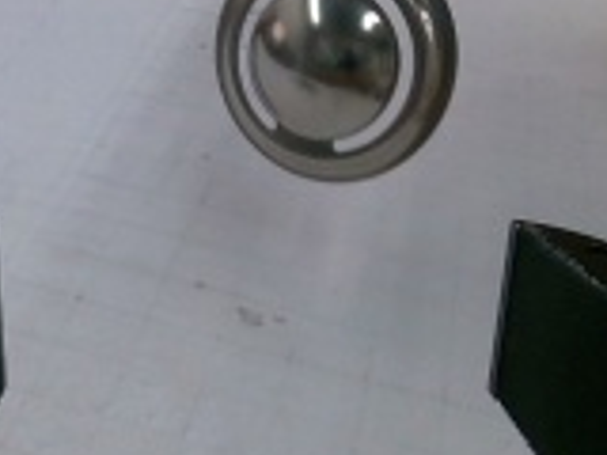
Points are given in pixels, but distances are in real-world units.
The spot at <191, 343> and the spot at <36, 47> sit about 7in from each other.
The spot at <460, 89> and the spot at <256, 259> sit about 6in from each other.
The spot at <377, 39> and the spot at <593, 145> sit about 8in from each other.
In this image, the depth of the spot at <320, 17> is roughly 9in.
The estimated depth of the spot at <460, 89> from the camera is 16in.
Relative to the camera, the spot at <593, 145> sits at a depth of 15in.
